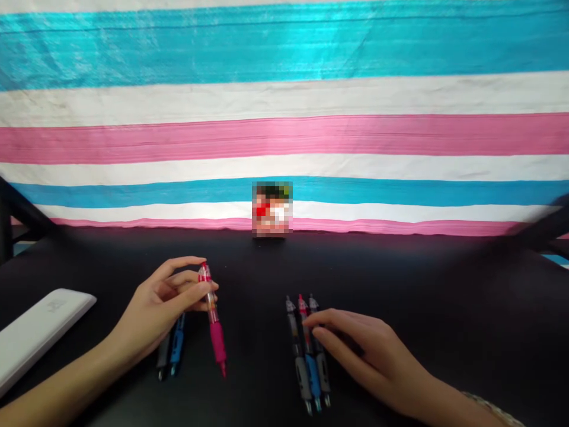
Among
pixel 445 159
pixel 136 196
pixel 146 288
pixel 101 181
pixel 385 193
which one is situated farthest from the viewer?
pixel 385 193

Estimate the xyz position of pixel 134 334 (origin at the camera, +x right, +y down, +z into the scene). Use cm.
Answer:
(-14.6, 15.7, 15.6)

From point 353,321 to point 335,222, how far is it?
0.923 ft

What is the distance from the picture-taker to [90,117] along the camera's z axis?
195mm

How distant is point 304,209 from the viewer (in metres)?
0.431

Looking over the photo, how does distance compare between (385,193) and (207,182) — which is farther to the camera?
(385,193)

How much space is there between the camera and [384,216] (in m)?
0.453

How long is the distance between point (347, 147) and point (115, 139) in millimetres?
368

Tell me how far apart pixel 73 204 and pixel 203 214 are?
27.9cm

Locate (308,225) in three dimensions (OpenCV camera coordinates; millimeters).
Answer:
(53, 39, 464)

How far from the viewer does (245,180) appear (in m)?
0.356

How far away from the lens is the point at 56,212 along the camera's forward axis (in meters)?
0.317

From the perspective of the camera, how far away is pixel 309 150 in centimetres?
33.4

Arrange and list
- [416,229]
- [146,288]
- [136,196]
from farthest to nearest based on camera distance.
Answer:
1. [416,229]
2. [136,196]
3. [146,288]

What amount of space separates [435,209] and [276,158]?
359 millimetres

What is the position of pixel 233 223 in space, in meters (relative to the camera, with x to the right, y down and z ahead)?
(-0.123, 0.031, 0.424)

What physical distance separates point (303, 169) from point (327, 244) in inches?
9.07

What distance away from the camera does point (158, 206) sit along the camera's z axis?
352mm

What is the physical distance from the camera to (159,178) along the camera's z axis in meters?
0.297

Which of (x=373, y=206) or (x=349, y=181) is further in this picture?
(x=373, y=206)

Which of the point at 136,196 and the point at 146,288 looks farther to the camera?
the point at 136,196

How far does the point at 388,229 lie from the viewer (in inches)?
19.50

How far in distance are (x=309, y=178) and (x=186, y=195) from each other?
10.16 inches
